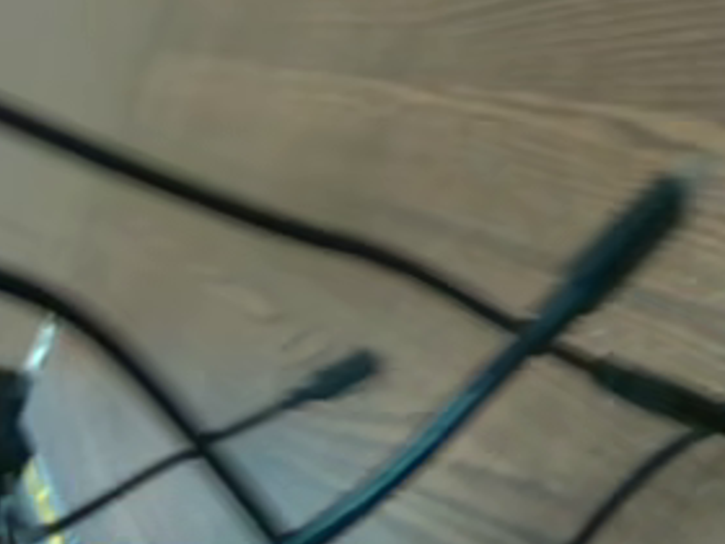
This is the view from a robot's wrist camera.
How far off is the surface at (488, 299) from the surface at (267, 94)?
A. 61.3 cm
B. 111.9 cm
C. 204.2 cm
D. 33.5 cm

D.

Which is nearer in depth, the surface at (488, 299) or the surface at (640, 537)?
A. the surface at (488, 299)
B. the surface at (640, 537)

B.

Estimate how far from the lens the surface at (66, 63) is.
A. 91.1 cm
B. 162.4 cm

A.

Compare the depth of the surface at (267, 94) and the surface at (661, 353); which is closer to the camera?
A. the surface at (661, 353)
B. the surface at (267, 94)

A.

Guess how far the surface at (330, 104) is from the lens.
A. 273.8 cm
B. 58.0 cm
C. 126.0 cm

B.

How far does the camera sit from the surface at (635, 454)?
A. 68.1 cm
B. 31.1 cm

B.

